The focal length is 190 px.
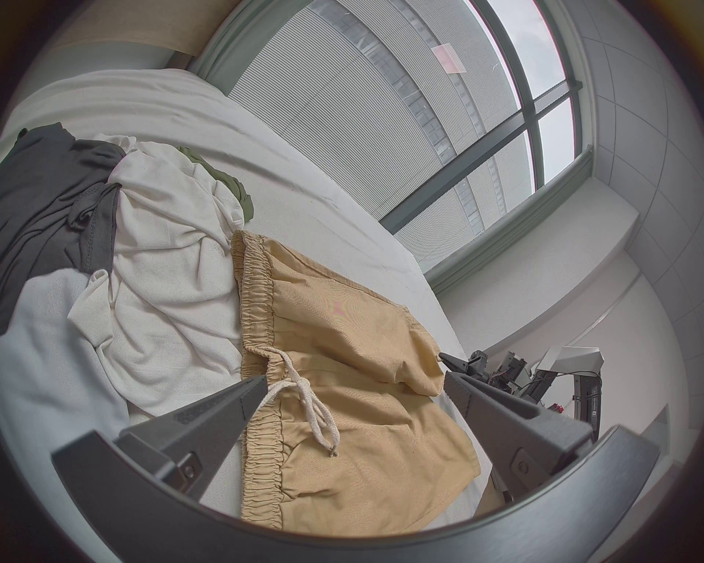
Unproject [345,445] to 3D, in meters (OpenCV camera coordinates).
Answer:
(-0.006, 0.178, 0.168)

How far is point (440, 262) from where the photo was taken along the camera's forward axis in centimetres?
167.3

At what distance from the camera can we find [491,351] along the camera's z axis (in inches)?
63.02

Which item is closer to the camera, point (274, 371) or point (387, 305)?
point (274, 371)

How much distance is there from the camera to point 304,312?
178 mm

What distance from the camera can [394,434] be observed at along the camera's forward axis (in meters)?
0.219

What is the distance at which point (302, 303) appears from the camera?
0.591ft

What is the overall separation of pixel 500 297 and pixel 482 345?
48.7 cm

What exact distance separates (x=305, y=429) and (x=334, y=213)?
569 millimetres

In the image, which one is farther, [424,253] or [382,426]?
[424,253]

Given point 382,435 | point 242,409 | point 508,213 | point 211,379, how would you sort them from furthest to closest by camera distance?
point 508,213
point 382,435
point 211,379
point 242,409

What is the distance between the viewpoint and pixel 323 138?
0.923 meters

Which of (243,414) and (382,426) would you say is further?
(382,426)

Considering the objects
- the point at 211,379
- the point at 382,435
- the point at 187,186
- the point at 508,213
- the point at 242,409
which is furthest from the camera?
the point at 508,213

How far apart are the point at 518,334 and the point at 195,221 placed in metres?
2.273

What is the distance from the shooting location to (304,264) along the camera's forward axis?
0.297m

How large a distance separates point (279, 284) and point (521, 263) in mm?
2141

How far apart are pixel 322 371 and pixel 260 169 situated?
0.441 m

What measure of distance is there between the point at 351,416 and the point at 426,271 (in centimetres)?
174.5

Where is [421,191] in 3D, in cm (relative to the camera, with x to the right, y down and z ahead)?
(50.8, -66.3, 123.8)

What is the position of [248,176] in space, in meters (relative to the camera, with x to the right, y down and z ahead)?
(-0.208, -0.216, 0.325)

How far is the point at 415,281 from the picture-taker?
986 millimetres

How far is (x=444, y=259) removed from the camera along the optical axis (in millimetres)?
1646
